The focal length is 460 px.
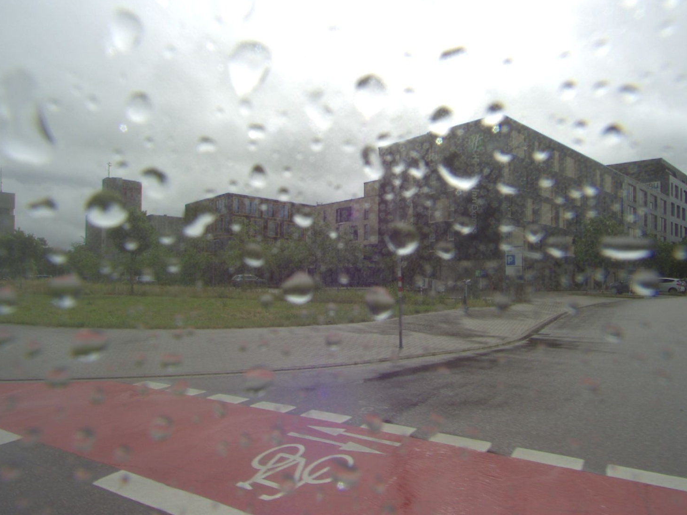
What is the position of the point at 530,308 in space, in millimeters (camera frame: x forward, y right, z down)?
(21021, 8484, 2222)

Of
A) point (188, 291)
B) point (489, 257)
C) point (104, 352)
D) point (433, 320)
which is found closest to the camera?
point (104, 352)

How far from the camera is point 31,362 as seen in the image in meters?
7.44

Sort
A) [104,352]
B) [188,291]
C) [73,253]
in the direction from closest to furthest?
[104,352] → [188,291] → [73,253]

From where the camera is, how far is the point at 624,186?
222 feet

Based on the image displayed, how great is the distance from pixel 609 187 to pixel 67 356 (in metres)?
70.1

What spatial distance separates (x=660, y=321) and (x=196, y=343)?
1557cm

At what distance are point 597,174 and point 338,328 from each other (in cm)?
5965

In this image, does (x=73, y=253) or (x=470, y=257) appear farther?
(x=73, y=253)

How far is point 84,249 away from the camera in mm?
77503

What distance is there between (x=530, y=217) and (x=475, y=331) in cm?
3868

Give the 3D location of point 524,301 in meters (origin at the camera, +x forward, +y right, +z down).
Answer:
(25.62, 10.00, 2.34)

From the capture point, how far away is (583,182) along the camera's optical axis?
2252 inches

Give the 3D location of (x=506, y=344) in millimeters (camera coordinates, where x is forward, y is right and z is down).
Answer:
(10364, 3657, 1895)

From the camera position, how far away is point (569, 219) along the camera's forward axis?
178 feet

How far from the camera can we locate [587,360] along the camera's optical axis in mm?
8266

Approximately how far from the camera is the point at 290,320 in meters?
14.0

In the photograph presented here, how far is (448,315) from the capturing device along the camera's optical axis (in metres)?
17.0

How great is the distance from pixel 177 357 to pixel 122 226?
25.9m

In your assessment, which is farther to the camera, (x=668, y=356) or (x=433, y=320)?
(x=433, y=320)

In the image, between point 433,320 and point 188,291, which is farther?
point 188,291

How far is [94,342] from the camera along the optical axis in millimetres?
9412

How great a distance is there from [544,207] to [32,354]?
165 ft
